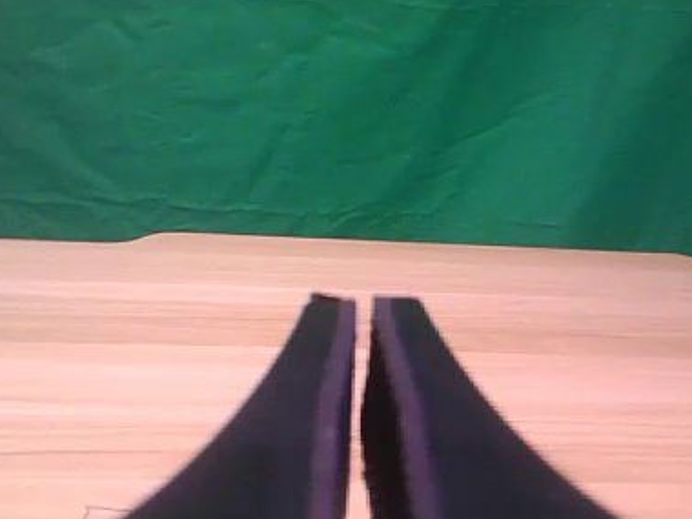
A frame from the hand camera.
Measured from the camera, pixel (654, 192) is 107 cm away.
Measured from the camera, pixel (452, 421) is 9 cm away.
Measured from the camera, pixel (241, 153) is 105 cm away.
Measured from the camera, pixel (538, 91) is 102 cm away.
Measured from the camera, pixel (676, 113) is 103 cm away.
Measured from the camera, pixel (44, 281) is 71 cm away.
